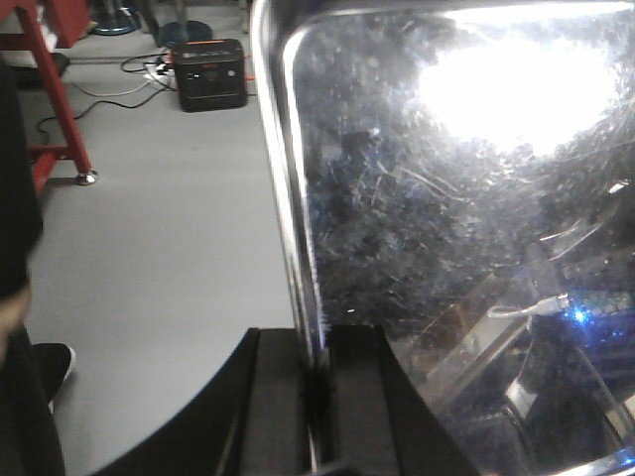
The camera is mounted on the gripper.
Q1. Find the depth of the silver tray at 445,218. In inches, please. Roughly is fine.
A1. Approximately 6in

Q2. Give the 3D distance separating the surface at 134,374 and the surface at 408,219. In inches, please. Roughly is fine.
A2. Approximately 52in

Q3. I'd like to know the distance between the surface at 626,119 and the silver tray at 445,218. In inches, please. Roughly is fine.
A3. Approximately 3in

